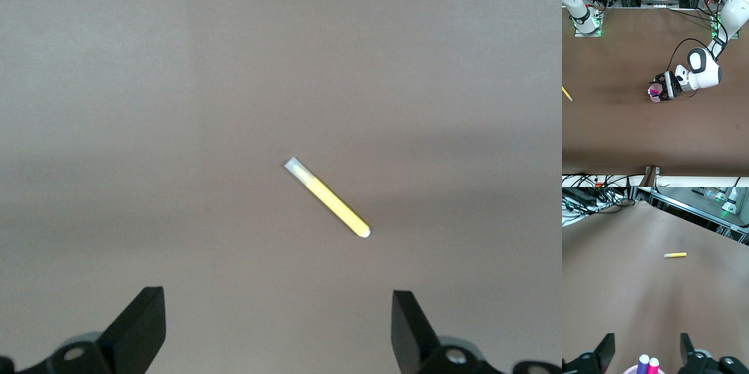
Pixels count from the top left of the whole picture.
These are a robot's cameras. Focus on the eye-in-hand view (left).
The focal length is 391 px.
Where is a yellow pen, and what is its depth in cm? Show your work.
Pixel: (328, 201)
Edge pixels: (288, 160), (368, 235)
Span in the image = sqrt((368 - 288)**2 + (235 - 160)**2) = 110 px
Physical span ~ 13.6 cm
Depth = focal length * physical span / span in the image = 391 * 13.6 / 110 = 48.3 cm
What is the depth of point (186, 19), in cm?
42.6
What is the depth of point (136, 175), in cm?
46.1
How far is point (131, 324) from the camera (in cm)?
12.2
